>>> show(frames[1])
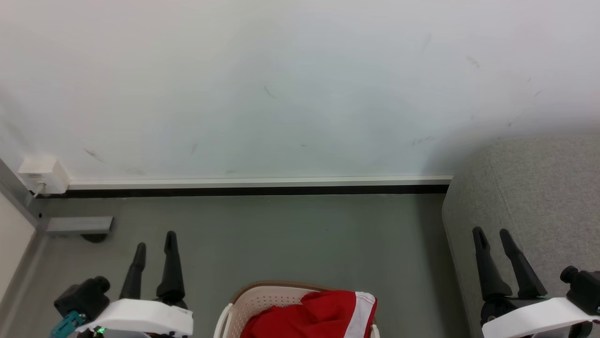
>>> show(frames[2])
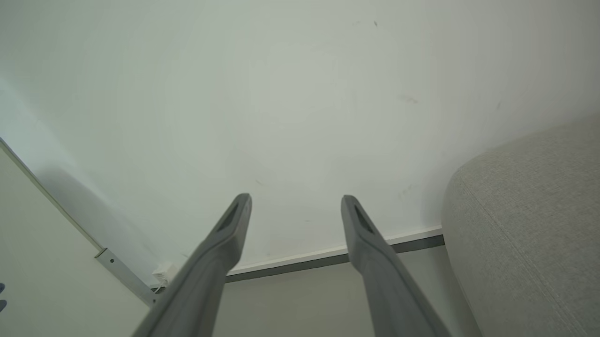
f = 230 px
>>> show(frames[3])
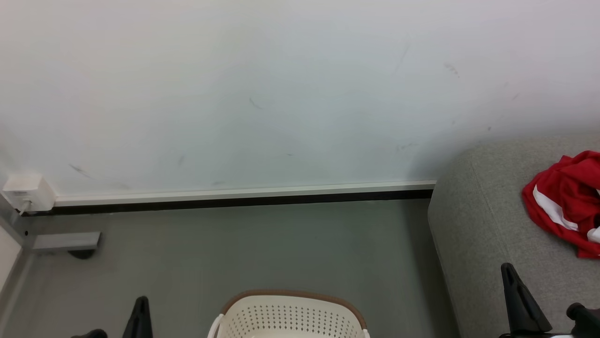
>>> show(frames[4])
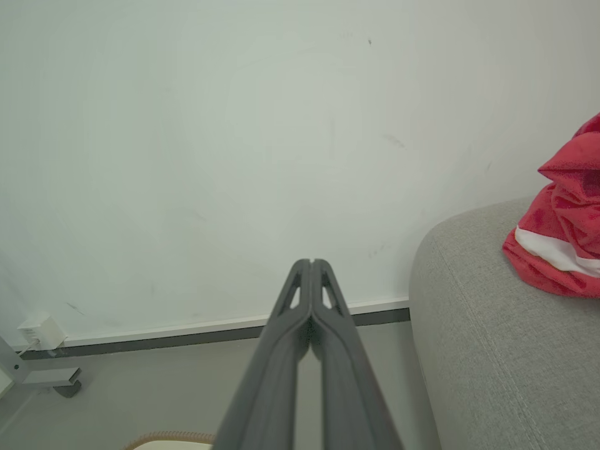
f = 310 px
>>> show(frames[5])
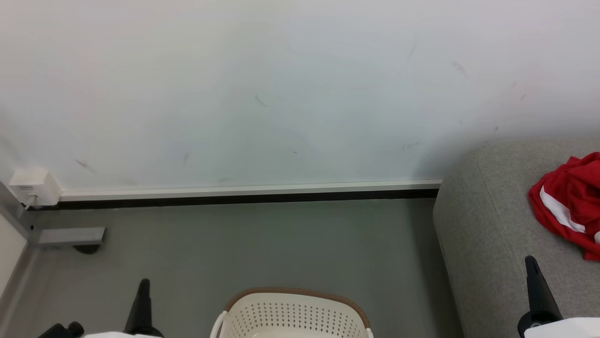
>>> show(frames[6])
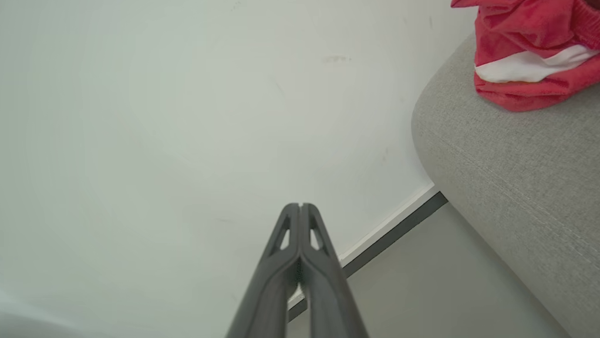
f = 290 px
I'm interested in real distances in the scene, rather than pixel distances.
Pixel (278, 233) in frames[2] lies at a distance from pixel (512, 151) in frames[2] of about 24.2 in.
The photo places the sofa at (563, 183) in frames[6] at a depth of 7.6 in.
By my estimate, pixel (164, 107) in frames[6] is 22.2 in from the camera.
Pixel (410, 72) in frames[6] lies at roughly 21.9 in from the camera.
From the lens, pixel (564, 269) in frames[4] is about 9.4 in away.
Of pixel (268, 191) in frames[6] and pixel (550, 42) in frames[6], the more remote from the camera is pixel (268, 191) in frames[6].
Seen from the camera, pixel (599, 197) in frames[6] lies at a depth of 6.6 in.
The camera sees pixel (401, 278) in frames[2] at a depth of 2.7 in.
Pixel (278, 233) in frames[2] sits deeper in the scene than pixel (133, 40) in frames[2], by 9.1 in.
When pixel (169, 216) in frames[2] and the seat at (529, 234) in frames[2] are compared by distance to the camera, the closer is the seat at (529, 234) in frames[2].
